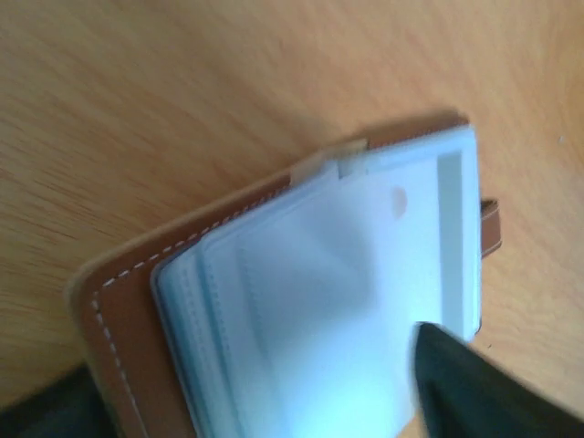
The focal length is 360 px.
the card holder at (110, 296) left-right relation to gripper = Left.
